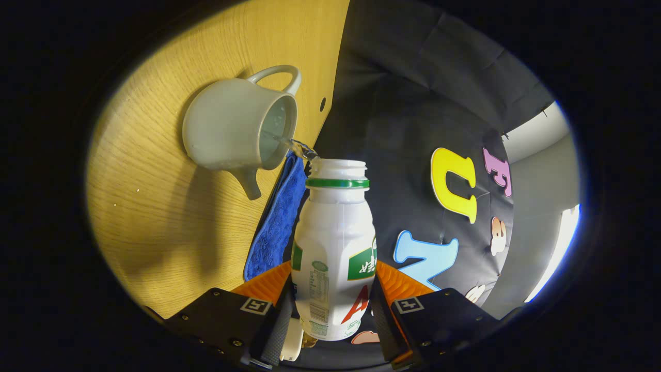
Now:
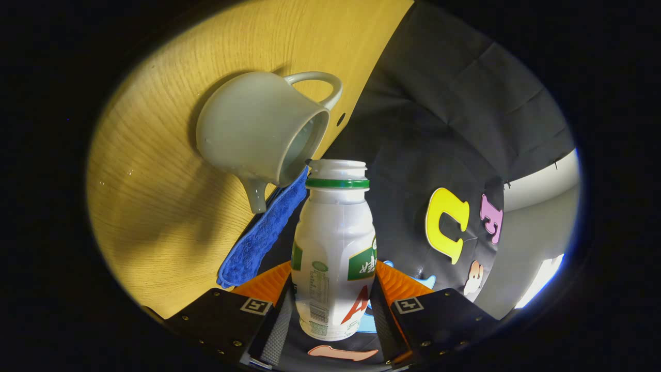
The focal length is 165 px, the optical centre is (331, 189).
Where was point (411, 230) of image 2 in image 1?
[420, 194]
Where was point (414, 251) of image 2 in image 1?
[429, 216]
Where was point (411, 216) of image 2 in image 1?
[416, 180]
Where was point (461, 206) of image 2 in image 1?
[465, 162]
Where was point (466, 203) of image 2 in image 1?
[468, 159]
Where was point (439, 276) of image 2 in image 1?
[462, 239]
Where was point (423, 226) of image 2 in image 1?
[431, 188]
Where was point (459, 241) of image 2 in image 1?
[472, 198]
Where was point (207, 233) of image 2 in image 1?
[220, 236]
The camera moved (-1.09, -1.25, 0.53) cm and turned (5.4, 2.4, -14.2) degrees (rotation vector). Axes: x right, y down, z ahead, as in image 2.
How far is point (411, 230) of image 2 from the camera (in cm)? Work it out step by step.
In image 1: (420, 194)
Lens distortion: too large to triangulate
Estimated depth ≈ 50.8 cm
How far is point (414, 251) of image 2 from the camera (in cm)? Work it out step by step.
In image 1: (429, 216)
Lens distortion: too large to triangulate
Estimated depth ≈ 48.1 cm
